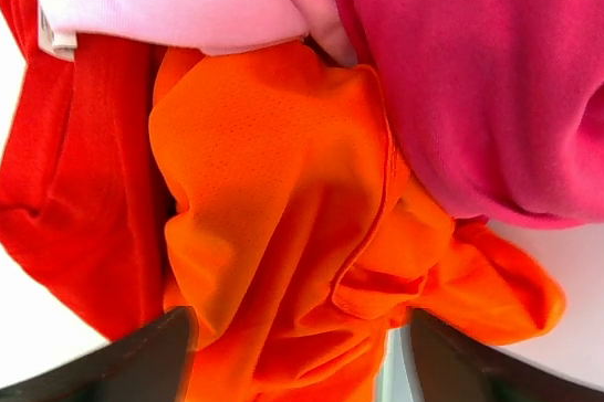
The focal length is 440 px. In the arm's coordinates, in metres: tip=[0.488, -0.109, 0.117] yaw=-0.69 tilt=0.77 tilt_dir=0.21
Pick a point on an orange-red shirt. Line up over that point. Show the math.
Orange-red shirt: pixel (279, 236)
Spot straight below the gripper: (273, 300)
Gap right in the picture ≈ 0.000 m
Gap up in the picture ≈ 0.026 m
Picture right, in the arm's axes = (cos(yaw), sin(yaw)) = (cos(-0.69), sin(-0.69)) = (0.771, -0.637)
Picture up, in the arm's axes = (-sin(yaw), cos(yaw)) = (0.637, 0.771)
Move = gap right * picture right + gap up * picture up = 0.000 * (0.771, -0.637) + 0.026 * (0.637, 0.771) = (0.017, 0.020) m
New position = tip + move = (0.488, -0.109) + (0.017, 0.020) = (0.505, -0.089) m
Length of the move = sqrt(0.017^2 + 0.020^2) = 0.026 m
Lined up before the move (within 0.02 m)? 0.026 >= 0.02, so no
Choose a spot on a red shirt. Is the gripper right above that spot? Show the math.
Red shirt: pixel (69, 180)
Spot straight below the gripper: (273, 300)
Gap right in the picture ≈ -0.061 m
Gap up in the picture ≈ 0.046 m
Picture right, in the arm's axes = (cos(yaw), sin(yaw)) = (cos(-0.69), sin(-0.69)) = (0.771, -0.637)
Picture up, in the arm's axes = (-sin(yaw), cos(yaw)) = (0.637, 0.771)
Move = gap right * picture right + gap up * picture up = -0.061 * (0.771, -0.637) + 0.046 * (0.637, 0.771) = (-0.018, 0.074) m
New position = tip + move = (0.488, -0.109) + (-0.018, 0.074) = (0.470, -0.035) m
Length of the move = sqrt((-0.018)^2 + 0.074^2) = 0.076 m
Lined up (within 0.02 m)? 0.076 >= 0.02, so no
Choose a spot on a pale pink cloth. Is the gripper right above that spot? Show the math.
Pale pink cloth: pixel (190, 14)
Spot straight below the gripper: (273, 300)
Gap right in the picture ≈ -0.028 m
Gap up in the picture ≈ 0.092 m
Picture right, in the arm's axes = (cos(yaw), sin(yaw)) = (cos(-0.69), sin(-0.69)) = (0.771, -0.637)
Picture up, in the arm's axes = (-sin(yaw), cos(yaw)) = (0.637, 0.771)
Move = gap right * picture right + gap up * picture up = -0.028 * (0.771, -0.637) + 0.092 * (0.637, 0.771) = (0.037, 0.089) m
New position = tip + move = (0.488, -0.109) + (0.037, 0.089) = (0.525, -0.020) m
Length of the move = sqrt(0.037^2 + 0.089^2) = 0.096 m
Lined up (within 0.02 m)? 0.096 >= 0.02, so no
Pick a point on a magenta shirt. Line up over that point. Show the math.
Magenta shirt: pixel (521, 92)
Spot straight below the gripper: (273, 300)
Gap right in the picture ≈ 0.035 m
Gap up in the picture ≈ 0.069 m
Picture right, in the arm's axes = (cos(yaw), sin(yaw)) = (cos(-0.69), sin(-0.69)) = (0.771, -0.637)
Picture up, in the arm's axes = (-sin(yaw), cos(yaw)) = (0.637, 0.771)
Move = gap right * picture right + gap up * picture up = 0.035 * (0.771, -0.637) + 0.069 * (0.637, 0.771) = (0.071, 0.031) m
New position = tip + move = (0.488, -0.109) + (0.071, 0.031) = (0.559, -0.078) m
Length of the move = sqrt(0.071^2 + 0.031^2) = 0.077 m
Lined up before the move (within 0.02 m)? 0.077 >= 0.02, so no
